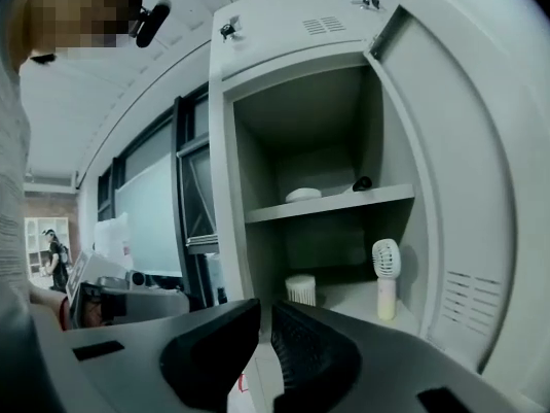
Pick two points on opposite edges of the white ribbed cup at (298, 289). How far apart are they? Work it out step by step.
Real size ≈ 4.9 cm
Edge pixels: (287, 289), (315, 289)
Apparent size = 315 − 287 = 28 px
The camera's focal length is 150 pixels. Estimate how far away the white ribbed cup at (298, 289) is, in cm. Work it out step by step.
Distance = focal length × real size / apparent size = 150 × 4.9 / 28 = 26.2 cm
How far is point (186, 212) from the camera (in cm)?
124.2
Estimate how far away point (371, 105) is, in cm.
23.3
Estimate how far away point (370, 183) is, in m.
0.183
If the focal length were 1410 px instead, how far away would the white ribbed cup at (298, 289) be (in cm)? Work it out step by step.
Distance = focal length × real size / apparent size = 1410 × 4.9 / 28 = 246.8 cm
